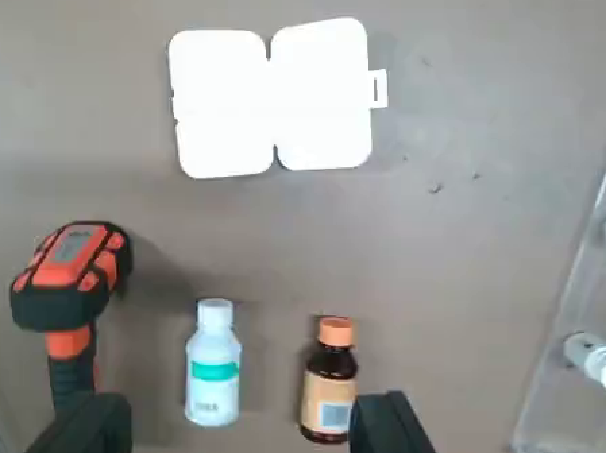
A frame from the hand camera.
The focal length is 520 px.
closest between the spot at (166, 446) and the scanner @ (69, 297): scanner @ (69, 297)
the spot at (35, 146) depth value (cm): 42.7
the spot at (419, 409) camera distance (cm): 46.0
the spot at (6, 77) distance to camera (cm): 41.9
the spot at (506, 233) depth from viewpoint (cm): 44.0
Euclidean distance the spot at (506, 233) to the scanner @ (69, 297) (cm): 34.4
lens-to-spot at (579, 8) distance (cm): 41.6
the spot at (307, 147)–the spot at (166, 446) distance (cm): 29.8
